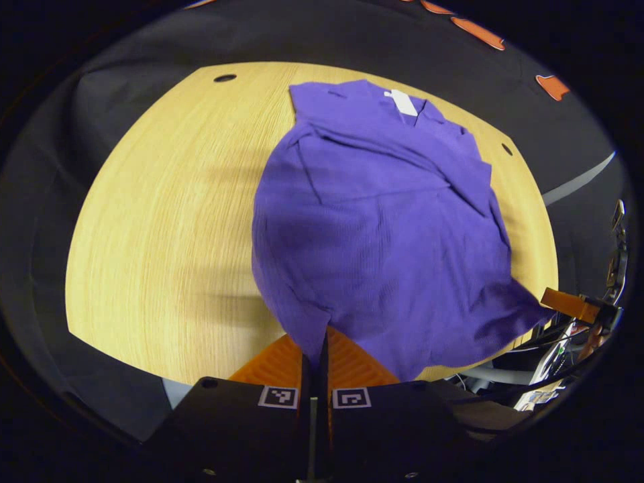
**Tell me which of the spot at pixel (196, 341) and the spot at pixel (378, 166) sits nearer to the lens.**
the spot at pixel (196, 341)

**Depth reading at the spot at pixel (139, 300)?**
19.1 centimeters

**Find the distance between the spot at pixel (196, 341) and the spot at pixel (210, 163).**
27.4 centimeters

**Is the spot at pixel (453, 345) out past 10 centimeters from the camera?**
yep

